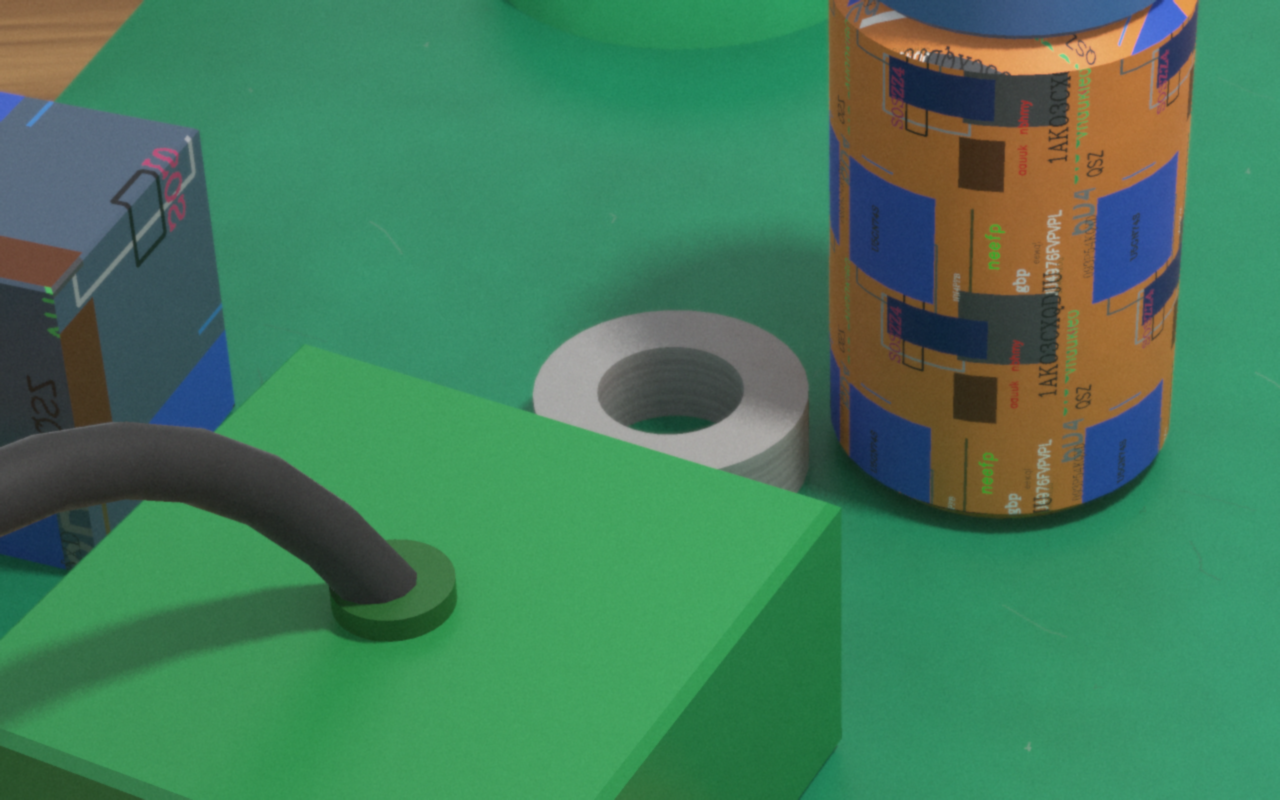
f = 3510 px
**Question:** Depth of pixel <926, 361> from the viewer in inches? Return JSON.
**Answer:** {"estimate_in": 28.6}

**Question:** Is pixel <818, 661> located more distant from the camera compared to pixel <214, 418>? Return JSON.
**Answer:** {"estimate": false}

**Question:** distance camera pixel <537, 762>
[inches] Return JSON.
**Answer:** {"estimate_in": 23.8}

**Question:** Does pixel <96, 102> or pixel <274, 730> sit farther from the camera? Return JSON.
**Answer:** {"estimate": "pixel <96, 102>"}

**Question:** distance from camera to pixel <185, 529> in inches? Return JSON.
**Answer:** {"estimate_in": 26.0}

